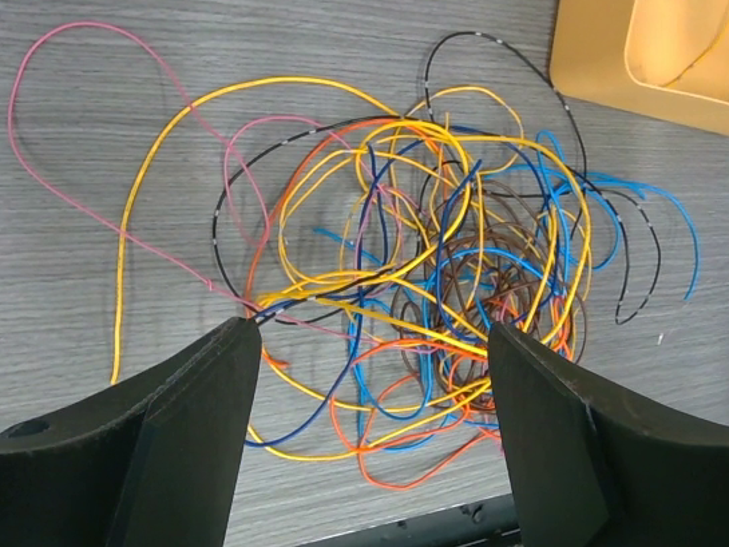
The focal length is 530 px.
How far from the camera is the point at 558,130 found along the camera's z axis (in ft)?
1.015

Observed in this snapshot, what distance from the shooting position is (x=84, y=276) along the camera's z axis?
23.5 cm

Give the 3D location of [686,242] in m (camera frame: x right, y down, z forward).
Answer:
(0.232, -0.022, 0.366)

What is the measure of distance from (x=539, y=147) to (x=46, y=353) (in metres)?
0.259

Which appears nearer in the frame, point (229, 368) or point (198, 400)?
point (198, 400)

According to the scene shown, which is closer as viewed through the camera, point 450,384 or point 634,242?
point 450,384

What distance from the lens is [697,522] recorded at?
5.4 centimetres

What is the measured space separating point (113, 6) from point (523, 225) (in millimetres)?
231

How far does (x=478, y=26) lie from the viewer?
0.916 ft

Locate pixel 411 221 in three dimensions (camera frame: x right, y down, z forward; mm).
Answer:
(25, -28, 284)

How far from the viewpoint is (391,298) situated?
29.0 cm

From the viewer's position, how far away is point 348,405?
0.288 metres

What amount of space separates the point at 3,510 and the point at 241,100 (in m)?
0.218

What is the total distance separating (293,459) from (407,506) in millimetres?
84

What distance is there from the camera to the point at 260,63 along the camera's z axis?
0.244 m

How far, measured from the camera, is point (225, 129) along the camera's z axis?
0.244 metres

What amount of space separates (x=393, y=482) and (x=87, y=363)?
0.181 meters

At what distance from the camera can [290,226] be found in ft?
0.865

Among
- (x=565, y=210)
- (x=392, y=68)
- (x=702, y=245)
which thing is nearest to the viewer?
(x=392, y=68)

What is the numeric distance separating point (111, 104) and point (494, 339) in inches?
7.46

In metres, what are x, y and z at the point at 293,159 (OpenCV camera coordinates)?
(-0.034, -0.055, 0.258)

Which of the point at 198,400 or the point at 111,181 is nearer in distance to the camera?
the point at 198,400

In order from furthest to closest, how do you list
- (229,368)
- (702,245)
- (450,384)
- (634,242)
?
(702,245) > (634,242) > (450,384) > (229,368)
